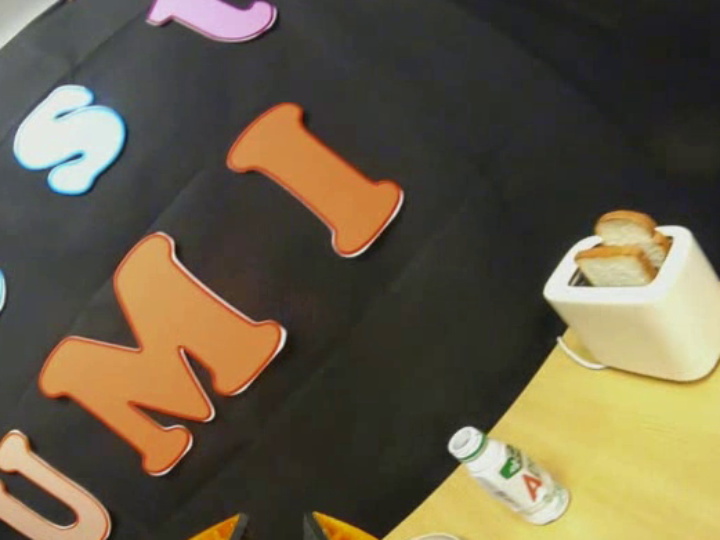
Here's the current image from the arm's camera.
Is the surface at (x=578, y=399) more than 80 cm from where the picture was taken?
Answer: no
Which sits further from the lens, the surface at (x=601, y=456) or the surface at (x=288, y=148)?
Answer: the surface at (x=288, y=148)
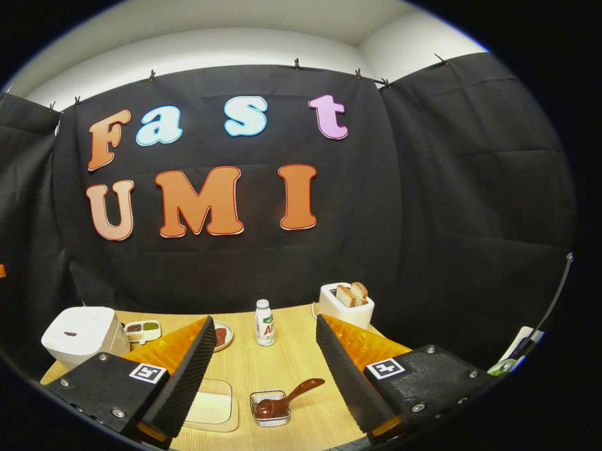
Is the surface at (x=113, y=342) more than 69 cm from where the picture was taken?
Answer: no
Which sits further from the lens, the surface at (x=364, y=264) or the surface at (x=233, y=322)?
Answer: the surface at (x=364, y=264)
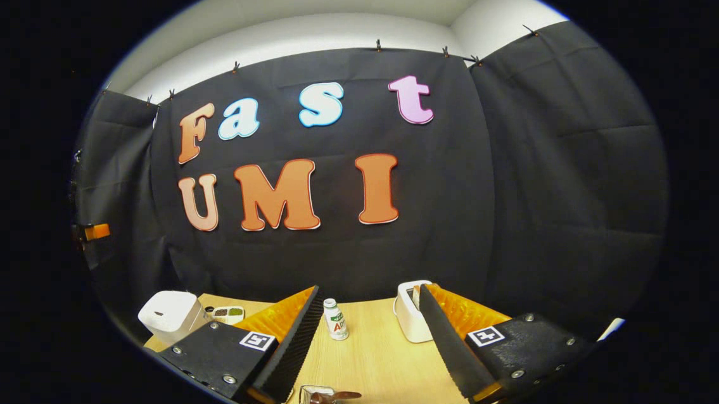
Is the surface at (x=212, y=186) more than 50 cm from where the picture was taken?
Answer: yes
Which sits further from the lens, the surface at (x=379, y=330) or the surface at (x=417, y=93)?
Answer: the surface at (x=417, y=93)
